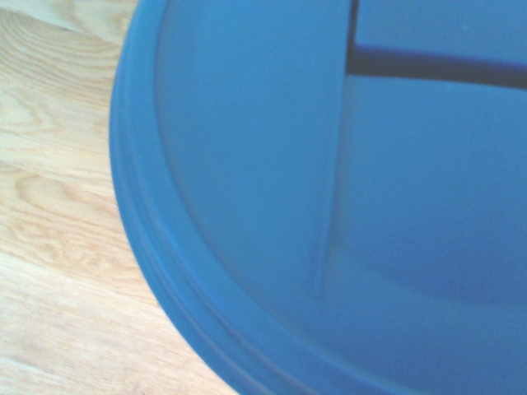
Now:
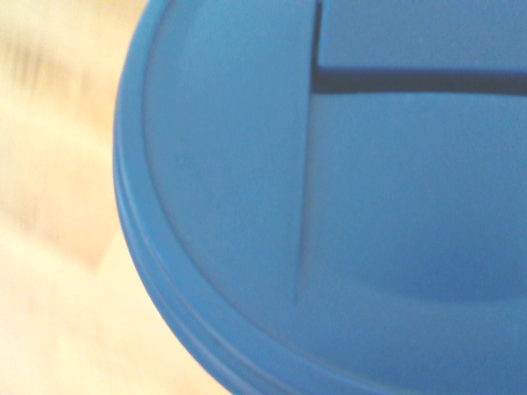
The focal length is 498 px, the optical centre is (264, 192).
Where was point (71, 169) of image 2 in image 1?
[13, 299]
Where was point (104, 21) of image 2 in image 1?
[51, 66]
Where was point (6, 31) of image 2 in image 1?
out of view
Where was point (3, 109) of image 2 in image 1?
out of view
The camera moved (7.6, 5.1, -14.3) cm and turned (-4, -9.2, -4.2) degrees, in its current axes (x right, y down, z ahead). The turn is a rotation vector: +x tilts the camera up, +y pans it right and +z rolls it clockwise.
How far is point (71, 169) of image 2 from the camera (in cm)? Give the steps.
Match in image 1: (13, 299)
Lens distortion: small
With the camera's turn undone = (13, 299) rotated by (4, 9.2, 4.2) degrees = (103, 243)
Shift in y = 243 - 169 = 74 px
Pixels from centre = 243 - 192 = 51 px
Depth = (focal length * move down - pixels from centre * move ahead) / shift = (498 * 5.1 - 51 * (-14.3)) / 74 = (2539.8 - (-729.3)) / 74 = 3269.1 / 74 = 44.2 cm
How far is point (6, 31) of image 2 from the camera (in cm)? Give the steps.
Match in image 1: out of view, so can't triangulate
Depth by eye: about 48.2 cm
